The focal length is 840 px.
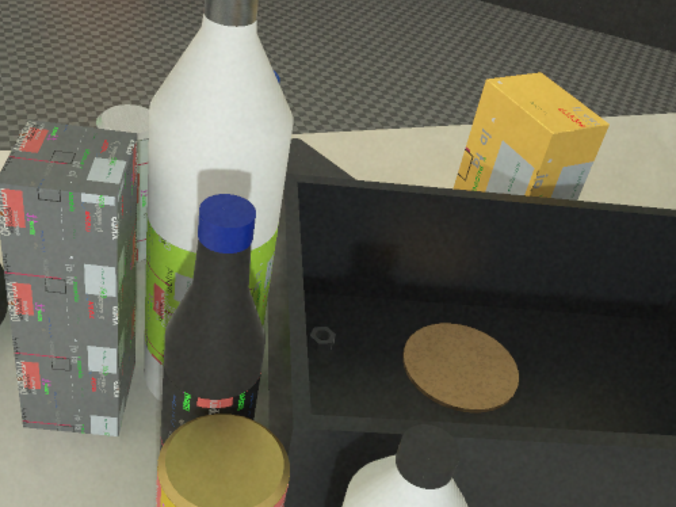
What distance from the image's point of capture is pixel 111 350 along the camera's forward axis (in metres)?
0.539

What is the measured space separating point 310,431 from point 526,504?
6.32 inches

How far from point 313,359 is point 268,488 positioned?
23.4cm

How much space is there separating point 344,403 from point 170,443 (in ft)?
0.697

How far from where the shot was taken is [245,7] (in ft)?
1.508

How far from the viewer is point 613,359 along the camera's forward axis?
0.743 metres

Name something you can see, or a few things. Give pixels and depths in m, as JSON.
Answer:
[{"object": "nut", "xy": [319, 335], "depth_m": 0.700}, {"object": "bottle", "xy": [212, 151], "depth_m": 0.480}]

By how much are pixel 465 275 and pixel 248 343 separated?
0.315 meters

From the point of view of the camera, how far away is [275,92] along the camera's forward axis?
49.6 centimetres

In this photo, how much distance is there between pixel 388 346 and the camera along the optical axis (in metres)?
0.710

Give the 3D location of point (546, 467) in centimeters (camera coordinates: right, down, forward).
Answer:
(12.7, 13.0, 51.5)

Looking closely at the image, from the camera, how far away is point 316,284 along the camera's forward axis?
0.740 m

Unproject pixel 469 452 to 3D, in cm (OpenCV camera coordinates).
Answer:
(7.8, 11.8, 50.0)

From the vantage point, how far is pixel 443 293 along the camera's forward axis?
757 mm

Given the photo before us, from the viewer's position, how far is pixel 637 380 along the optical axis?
72.8cm
